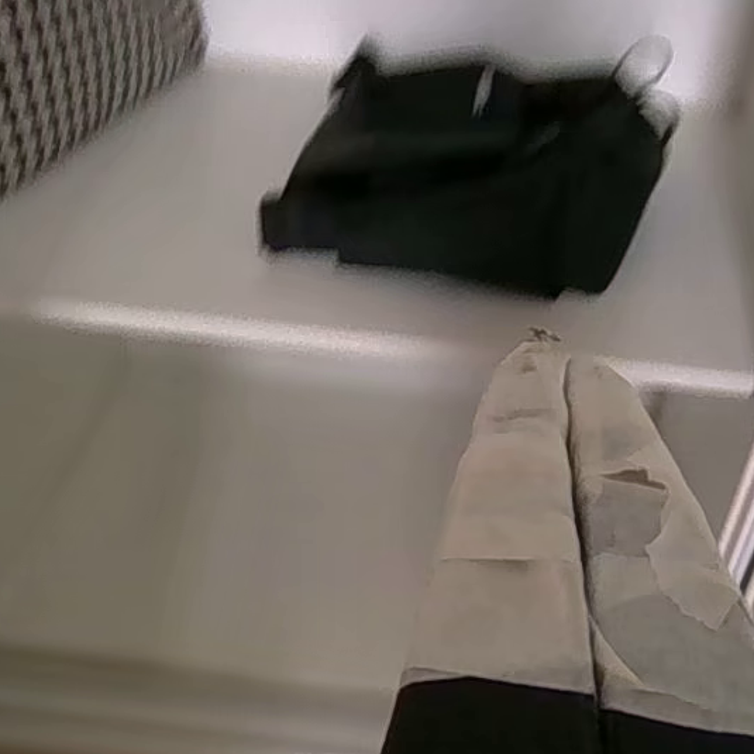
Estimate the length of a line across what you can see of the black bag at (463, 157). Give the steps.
Real size ≈ 27.7 cm
Edges: (314, 133), (651, 189)
Size in the image = √((651 − 314)² + (189 − 133)²) = 342 px
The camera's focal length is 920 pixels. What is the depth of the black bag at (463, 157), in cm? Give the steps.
Depth = focal length × real size / size in the image = 920 × 27.7 / 342 = 74.5 cm
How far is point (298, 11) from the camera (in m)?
0.914
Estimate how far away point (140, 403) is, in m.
1.217
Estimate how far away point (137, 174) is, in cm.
79.1
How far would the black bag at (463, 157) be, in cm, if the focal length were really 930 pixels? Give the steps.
Depth = focal length × real size / size in the image = 930 × 27.7 / 342 = 75.3 cm
